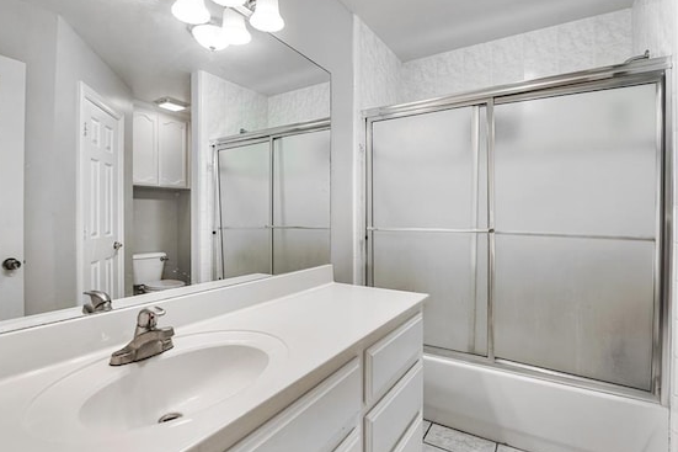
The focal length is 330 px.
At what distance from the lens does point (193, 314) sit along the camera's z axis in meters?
1.12

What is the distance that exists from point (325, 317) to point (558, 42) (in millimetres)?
2482

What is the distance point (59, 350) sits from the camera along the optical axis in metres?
0.82

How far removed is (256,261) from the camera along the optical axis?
1472 mm

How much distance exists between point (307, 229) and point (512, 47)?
2072mm

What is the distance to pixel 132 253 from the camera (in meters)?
1.03

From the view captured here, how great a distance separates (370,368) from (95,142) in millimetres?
1058

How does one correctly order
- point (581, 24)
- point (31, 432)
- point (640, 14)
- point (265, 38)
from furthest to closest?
point (581, 24)
point (640, 14)
point (265, 38)
point (31, 432)

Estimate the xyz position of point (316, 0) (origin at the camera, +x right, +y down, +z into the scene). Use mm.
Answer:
(-126, -1275, 1812)

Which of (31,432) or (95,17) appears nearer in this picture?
(31,432)

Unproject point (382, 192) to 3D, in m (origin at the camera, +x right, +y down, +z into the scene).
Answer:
(0.29, -0.22, 2.18)

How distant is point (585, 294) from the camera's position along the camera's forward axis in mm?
1621

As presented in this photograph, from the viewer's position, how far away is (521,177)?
1759 mm

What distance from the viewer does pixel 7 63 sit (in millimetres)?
744

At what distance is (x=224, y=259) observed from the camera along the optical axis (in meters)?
1.33

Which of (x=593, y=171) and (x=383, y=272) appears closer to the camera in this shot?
(x=593, y=171)

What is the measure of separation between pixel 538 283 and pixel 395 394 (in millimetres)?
1036

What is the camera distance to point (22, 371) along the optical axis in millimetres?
763

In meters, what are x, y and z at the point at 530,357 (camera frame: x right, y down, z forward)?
(1.01, 0.69, 1.75)

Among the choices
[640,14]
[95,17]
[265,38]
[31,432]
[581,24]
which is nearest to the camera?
[31,432]

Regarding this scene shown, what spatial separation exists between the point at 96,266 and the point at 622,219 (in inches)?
82.7

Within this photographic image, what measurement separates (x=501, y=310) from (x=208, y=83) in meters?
1.83

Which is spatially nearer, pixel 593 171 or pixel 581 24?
pixel 593 171
